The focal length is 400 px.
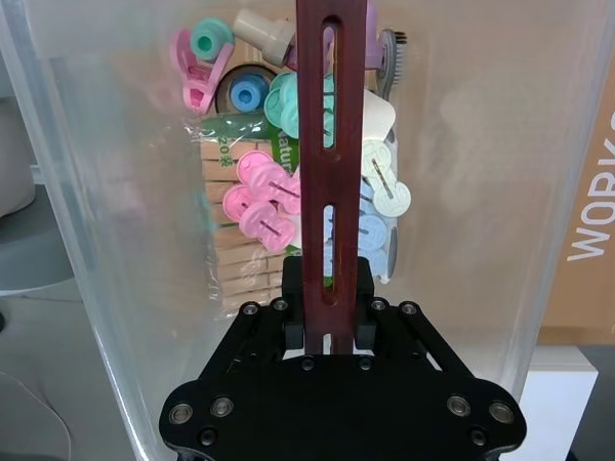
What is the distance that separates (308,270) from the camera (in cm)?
14.9

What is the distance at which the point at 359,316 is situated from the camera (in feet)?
0.510

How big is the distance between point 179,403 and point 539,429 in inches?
22.61

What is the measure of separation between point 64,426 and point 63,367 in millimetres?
269

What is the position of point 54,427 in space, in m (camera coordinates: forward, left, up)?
(1.328, 0.852, -0.666)

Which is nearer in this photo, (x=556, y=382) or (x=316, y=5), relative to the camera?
(x=316, y=5)

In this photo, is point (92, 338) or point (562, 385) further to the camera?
point (92, 338)

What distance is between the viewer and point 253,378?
12.0cm

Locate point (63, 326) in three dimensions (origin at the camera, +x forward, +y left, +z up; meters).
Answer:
(1.156, 0.717, -0.282)

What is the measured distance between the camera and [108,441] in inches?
53.26

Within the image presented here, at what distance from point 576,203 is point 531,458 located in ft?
1.194

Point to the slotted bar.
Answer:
(329,135)

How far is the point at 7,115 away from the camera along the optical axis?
392mm

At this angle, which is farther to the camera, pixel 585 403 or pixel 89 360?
pixel 89 360

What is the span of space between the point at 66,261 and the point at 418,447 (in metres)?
0.428

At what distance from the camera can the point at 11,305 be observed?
1.134m

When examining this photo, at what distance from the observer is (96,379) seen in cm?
123.5

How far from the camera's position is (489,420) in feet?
0.355
